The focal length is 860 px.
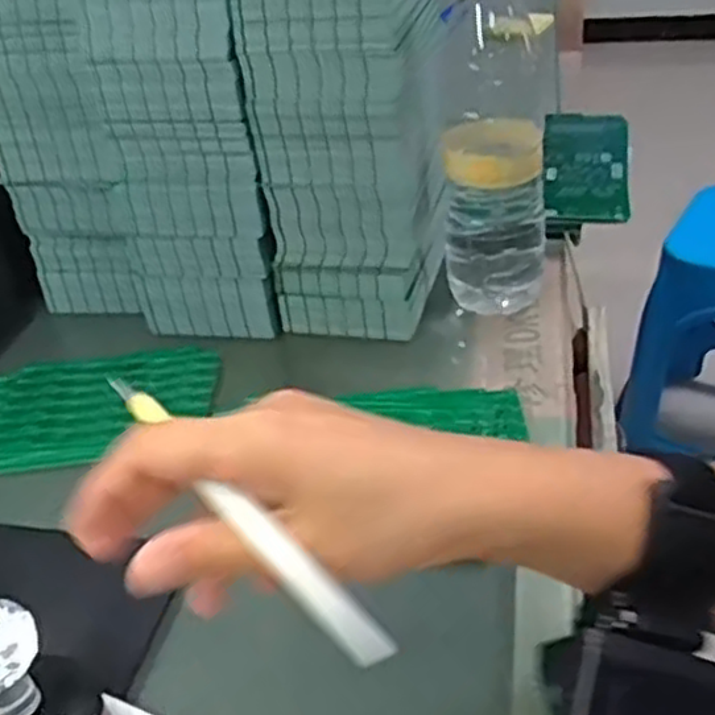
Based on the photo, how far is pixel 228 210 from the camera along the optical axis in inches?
20.73

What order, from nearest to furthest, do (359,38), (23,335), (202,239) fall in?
(359,38) < (202,239) < (23,335)

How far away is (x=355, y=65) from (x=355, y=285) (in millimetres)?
144

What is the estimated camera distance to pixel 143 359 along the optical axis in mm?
558

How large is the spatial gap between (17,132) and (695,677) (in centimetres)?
49.0

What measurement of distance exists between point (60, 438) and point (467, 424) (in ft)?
0.779

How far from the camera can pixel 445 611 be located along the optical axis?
400mm

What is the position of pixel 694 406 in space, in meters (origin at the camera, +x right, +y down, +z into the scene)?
(0.613, 0.090, 1.552)

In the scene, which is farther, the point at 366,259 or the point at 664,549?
the point at 366,259

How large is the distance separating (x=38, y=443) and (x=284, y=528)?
28.0cm

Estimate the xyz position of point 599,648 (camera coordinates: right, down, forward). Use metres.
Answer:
(0.078, 0.094, 0.280)

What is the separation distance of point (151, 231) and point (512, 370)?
24.3cm

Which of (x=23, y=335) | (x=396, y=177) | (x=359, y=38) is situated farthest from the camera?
(x=23, y=335)

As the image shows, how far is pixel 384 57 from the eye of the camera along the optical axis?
1.465 ft

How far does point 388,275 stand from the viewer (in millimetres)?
535

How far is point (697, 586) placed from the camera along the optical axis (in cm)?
28.9

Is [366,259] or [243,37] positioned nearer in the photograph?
[243,37]

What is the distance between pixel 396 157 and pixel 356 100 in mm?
39

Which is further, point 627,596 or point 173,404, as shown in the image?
point 173,404

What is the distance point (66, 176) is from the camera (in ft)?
1.855

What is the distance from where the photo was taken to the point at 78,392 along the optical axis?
21.32 inches

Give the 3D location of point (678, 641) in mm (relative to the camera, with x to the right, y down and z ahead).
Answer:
(110, 97, 294)

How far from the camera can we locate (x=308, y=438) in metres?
0.284
